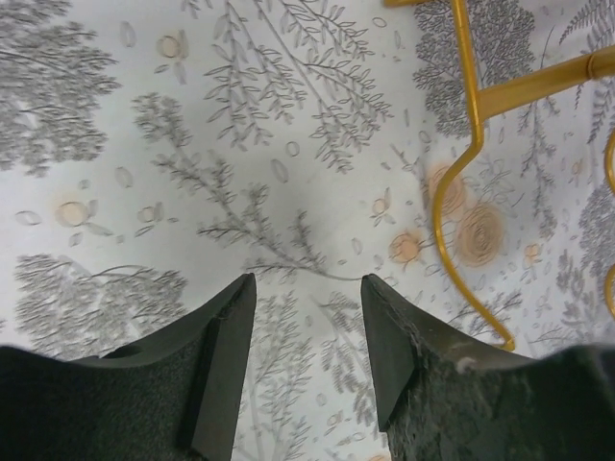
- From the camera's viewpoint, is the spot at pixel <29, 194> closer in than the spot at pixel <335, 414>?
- yep
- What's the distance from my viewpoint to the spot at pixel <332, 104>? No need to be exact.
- 17 centimeters or so.
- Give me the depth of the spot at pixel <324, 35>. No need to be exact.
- About 16 centimeters from the camera.
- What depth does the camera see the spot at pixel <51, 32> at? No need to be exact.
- That's 13 centimeters.
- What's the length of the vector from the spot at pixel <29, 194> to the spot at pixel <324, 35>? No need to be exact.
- It comes to 13 centimeters.
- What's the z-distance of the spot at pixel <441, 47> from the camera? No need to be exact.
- It's 19 centimeters away.
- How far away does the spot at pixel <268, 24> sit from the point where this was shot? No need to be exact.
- About 15 centimeters from the camera.
